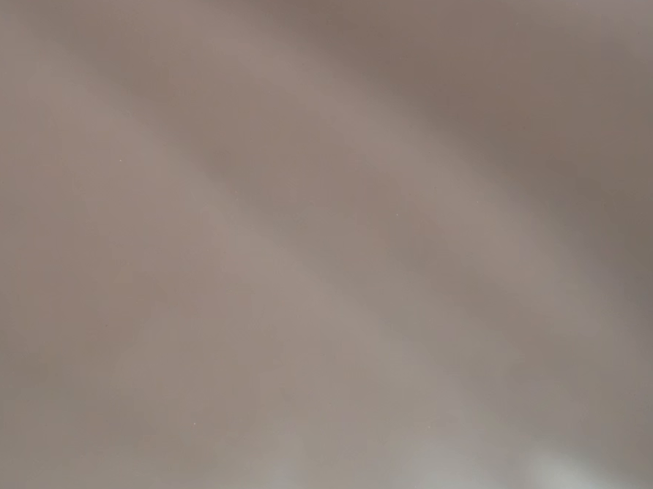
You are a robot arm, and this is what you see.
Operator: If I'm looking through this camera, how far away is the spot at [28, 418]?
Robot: The depth is 19.2 centimeters.
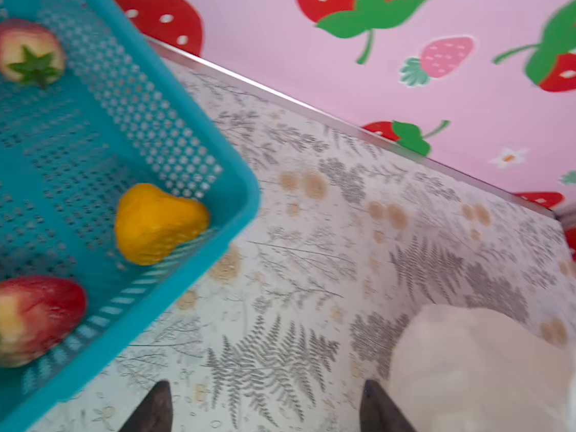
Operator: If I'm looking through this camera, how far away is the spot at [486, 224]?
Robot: The depth is 64.2 centimeters.
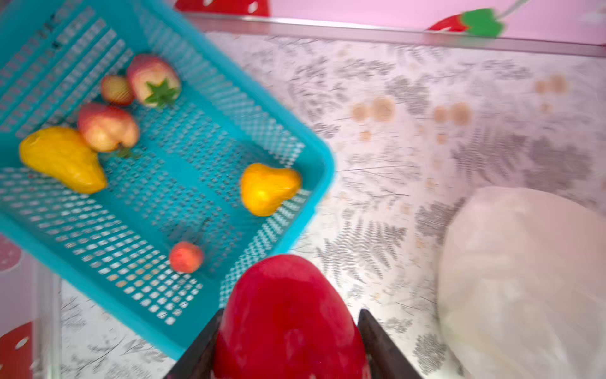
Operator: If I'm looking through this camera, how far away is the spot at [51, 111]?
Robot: The depth is 26.5 centimeters.
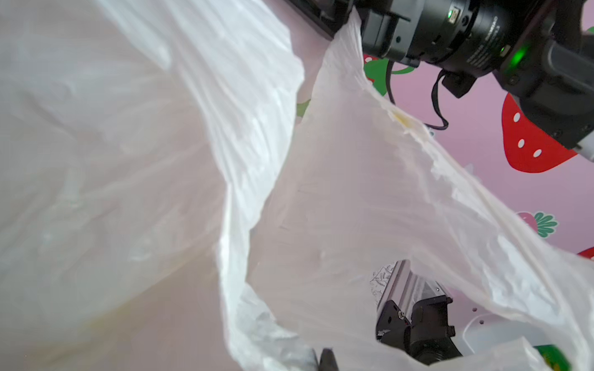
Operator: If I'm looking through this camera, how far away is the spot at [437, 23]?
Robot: The depth is 17.3 centimeters.
